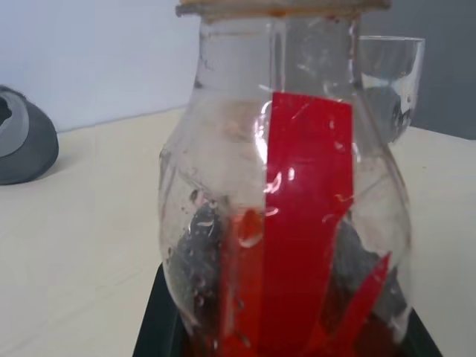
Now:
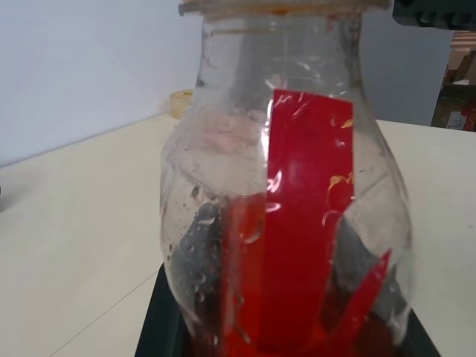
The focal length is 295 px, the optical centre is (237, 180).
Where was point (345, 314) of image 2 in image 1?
on the gripper
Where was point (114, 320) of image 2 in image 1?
hidden
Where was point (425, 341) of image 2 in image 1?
on the gripper
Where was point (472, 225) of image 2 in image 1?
out of view
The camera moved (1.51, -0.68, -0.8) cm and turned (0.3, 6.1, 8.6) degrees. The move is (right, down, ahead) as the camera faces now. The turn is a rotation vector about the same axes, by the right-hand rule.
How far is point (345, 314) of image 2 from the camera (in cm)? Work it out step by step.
Match in image 1: it moves with the camera, so can't triangulate
Depth by eye ≈ 6.2 cm
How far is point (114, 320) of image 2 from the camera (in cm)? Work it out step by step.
Match in image 1: hidden, so can't triangulate
Depth by eye ≈ 21.5 cm
